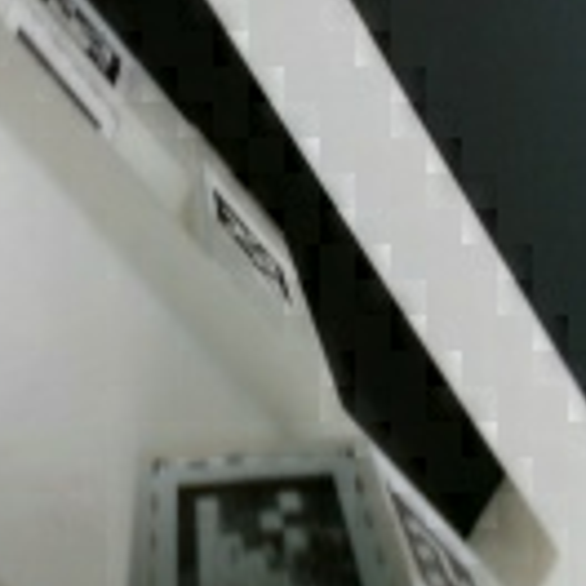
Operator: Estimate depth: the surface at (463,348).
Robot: Roughly 0.174 metres.
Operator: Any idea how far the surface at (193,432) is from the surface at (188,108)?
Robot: Roughly 0.098 metres.
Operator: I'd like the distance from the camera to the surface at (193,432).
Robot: Roughly 0.093 metres.
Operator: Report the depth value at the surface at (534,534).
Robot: Roughly 0.199 metres.
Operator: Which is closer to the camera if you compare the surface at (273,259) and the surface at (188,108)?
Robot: The surface at (273,259).
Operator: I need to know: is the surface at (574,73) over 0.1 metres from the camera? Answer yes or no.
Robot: Yes.
